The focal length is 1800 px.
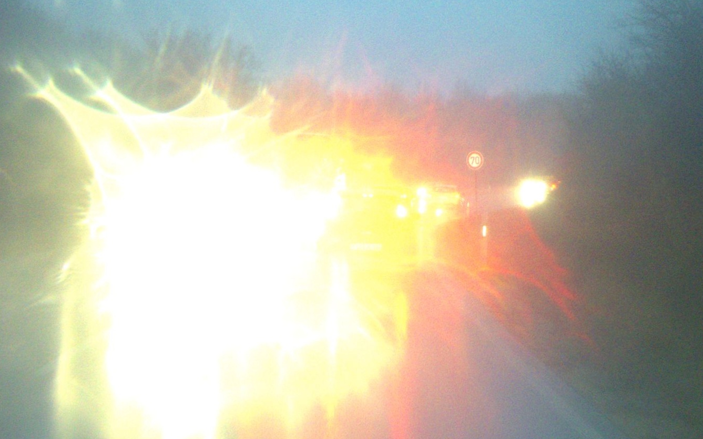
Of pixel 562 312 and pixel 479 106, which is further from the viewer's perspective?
pixel 479 106

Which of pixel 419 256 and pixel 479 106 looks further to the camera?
pixel 479 106

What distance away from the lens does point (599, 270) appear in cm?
3060

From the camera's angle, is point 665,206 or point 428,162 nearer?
point 665,206

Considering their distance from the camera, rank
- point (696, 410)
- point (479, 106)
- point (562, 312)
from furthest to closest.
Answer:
point (479, 106), point (562, 312), point (696, 410)

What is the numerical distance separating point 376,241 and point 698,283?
329 inches

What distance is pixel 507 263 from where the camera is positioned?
32.6 meters

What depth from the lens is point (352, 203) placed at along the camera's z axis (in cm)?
2876

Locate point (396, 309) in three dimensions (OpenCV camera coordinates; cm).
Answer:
(72, 142, 2861)

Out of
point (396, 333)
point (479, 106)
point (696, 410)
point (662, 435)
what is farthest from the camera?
point (479, 106)

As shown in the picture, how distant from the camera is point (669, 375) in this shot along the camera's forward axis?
14.9 meters

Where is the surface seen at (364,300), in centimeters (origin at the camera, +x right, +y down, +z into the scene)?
(20, 129, 2876)

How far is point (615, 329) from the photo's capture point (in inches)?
735

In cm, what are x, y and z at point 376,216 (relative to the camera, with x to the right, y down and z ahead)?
(39, -4, 2876)

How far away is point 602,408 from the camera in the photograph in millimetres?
12815

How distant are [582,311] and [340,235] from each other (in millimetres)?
7497

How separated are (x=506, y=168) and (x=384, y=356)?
45.1 metres

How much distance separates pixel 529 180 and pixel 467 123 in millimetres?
3394

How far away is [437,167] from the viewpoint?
73.6m

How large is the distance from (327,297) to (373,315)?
0.84 m

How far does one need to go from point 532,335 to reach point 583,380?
3.71 m

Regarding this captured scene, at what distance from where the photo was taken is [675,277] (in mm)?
35032

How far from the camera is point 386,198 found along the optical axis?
95.1 ft
